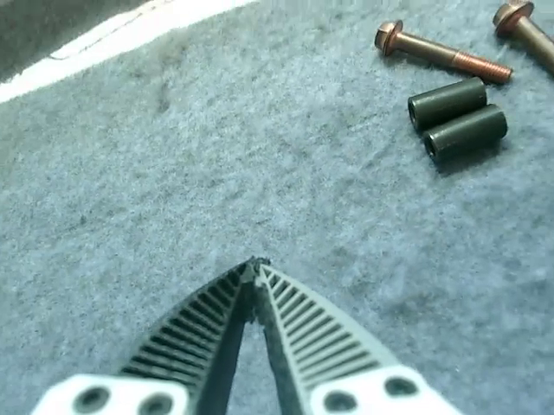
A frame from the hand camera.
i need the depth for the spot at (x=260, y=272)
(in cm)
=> 12.1 cm
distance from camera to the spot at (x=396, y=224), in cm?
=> 19.5 cm
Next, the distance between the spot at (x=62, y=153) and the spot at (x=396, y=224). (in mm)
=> 243 mm
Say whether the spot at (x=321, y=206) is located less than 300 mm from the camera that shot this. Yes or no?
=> Yes
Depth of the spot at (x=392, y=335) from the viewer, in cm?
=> 17.7 cm
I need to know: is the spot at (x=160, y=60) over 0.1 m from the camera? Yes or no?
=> Yes
